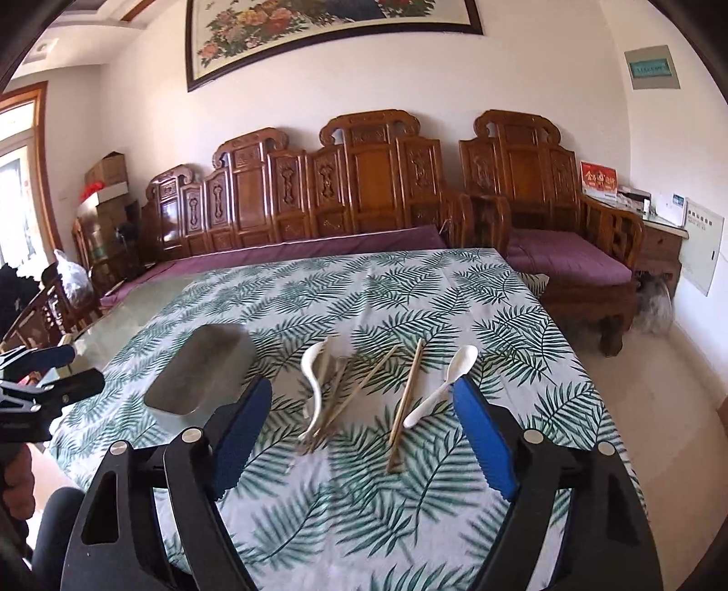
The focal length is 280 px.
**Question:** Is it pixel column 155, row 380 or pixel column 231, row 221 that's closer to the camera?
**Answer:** Pixel column 155, row 380

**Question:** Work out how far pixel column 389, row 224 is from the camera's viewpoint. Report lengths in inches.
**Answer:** 54 inches

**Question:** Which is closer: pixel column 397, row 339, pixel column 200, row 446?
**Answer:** Pixel column 200, row 446

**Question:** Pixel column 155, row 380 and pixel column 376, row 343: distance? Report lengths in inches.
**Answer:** 14 inches

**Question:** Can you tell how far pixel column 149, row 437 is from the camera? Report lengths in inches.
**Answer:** 12 inches

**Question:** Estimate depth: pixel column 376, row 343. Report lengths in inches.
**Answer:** 18 inches

